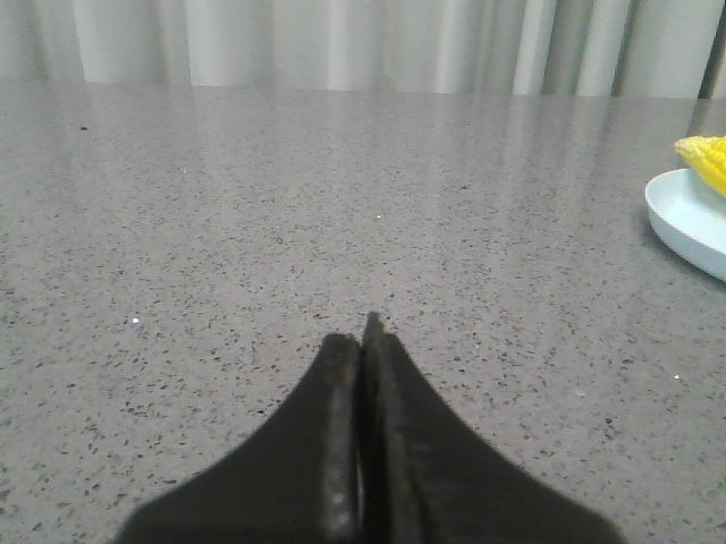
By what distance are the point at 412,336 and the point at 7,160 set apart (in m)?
0.369

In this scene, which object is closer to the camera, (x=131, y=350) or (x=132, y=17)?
(x=131, y=350)

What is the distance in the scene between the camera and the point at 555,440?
0.639ft

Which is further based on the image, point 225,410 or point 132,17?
point 132,17

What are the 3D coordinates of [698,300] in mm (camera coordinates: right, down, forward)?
(166, 27, 279)

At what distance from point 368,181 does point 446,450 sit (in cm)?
35.2

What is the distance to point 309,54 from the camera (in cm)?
71.5

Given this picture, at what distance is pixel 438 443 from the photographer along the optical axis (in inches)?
2.99

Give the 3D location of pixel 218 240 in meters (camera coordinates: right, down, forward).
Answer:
(-0.085, -0.004, 0.323)

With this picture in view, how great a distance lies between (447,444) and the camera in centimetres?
7.6

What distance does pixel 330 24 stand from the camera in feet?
2.239

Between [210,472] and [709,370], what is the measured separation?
231mm

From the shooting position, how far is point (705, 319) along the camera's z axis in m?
0.265

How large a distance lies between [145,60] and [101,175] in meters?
0.361

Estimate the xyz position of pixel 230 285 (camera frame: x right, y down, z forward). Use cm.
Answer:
(-6.7, 1.9, 28.1)

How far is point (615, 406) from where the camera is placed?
0.211 meters

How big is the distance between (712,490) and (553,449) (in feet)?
0.161

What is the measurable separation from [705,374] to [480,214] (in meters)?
0.169

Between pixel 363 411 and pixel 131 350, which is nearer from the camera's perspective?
pixel 363 411

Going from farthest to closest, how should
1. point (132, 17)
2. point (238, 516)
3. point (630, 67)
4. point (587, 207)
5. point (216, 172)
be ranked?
point (630, 67) > point (132, 17) > point (216, 172) > point (587, 207) > point (238, 516)

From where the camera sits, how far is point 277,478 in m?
0.066

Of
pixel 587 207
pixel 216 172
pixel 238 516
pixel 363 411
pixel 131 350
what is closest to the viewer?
pixel 238 516

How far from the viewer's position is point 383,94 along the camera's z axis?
0.706 m
